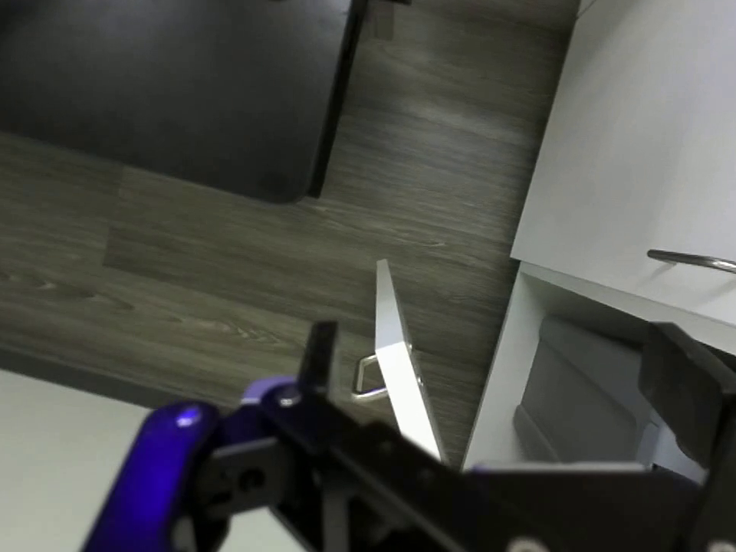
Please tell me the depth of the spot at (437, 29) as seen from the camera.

Approx. 1069 mm

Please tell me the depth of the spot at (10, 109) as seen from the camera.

Approx. 417 mm

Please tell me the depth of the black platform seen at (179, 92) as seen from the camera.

Approx. 411 mm

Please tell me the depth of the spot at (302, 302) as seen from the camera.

Approx. 1135 mm

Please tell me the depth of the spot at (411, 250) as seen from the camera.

Approx. 1118 mm

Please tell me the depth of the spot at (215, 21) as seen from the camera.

Approx. 405 mm

